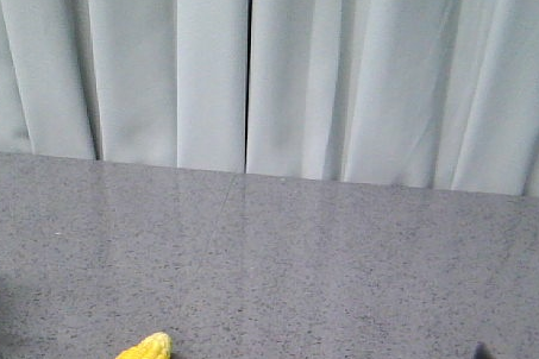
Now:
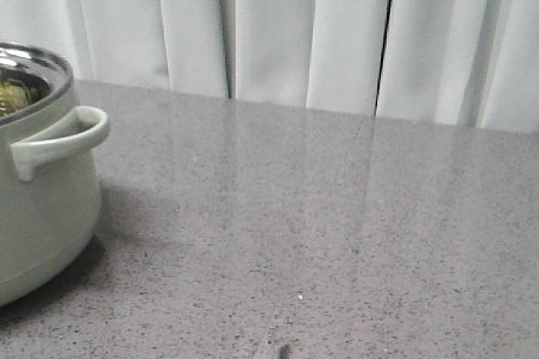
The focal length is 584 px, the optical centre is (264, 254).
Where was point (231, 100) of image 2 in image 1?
[98, 162]
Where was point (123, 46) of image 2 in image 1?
out of view
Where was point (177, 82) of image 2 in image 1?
[39, 145]
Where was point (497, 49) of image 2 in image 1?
[352, 108]
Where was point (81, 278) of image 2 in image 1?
out of view
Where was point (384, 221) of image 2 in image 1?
[255, 291]
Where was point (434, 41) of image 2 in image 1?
[294, 101]
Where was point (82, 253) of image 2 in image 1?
out of view
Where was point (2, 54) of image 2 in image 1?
out of view
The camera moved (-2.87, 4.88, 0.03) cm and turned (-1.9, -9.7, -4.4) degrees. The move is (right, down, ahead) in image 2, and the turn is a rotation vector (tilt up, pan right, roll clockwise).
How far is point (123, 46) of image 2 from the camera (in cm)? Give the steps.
Match in image 1: out of view, so can't triangulate
Depth ≈ 81.0 cm
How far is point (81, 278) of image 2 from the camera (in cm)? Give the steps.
Match in image 1: out of view, so can't triangulate
Depth ≈ 44.5 cm
